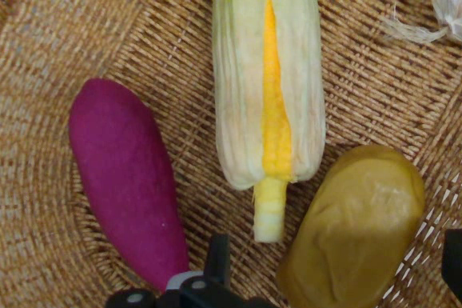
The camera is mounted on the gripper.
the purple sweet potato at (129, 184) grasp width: 43 millimeters
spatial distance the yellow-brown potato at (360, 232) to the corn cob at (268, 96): 74 millimeters
